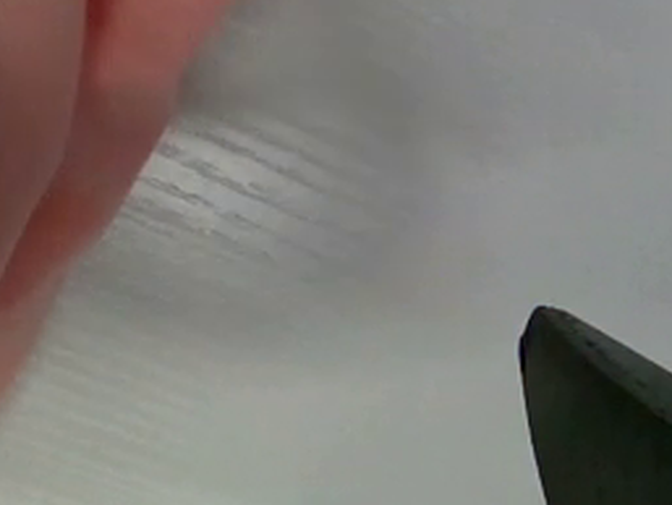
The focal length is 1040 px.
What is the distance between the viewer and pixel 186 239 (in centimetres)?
17.4

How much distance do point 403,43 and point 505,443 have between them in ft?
0.296

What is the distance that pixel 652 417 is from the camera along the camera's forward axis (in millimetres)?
105

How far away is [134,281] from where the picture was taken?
0.578ft

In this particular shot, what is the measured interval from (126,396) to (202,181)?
4.6cm

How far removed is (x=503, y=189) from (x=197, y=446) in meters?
0.075

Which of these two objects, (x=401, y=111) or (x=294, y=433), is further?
(x=294, y=433)

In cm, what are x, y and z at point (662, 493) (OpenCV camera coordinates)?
(3.1, 2.3, 10.3)

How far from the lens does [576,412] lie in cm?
13.0

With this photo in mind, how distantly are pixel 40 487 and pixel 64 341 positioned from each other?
3.5 centimetres

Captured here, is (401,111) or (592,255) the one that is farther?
(592,255)

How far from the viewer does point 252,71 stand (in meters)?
0.160

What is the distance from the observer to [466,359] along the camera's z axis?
0.199 meters

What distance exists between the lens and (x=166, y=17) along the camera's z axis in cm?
13.6

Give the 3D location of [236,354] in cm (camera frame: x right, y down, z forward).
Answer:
(-1.8, 1.8, 18.9)

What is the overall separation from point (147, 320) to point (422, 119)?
59 millimetres

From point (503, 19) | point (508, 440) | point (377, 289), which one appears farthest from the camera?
point (508, 440)

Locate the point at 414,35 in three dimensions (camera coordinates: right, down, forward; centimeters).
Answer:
(1.2, -3.4, 16.2)

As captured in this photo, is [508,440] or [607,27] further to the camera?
[508,440]

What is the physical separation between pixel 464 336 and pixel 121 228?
2.66 inches

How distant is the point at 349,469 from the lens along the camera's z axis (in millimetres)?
209

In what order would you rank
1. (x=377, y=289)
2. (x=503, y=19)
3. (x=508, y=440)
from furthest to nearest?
(x=508, y=440) → (x=377, y=289) → (x=503, y=19)

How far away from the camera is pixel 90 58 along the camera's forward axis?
0.134 m
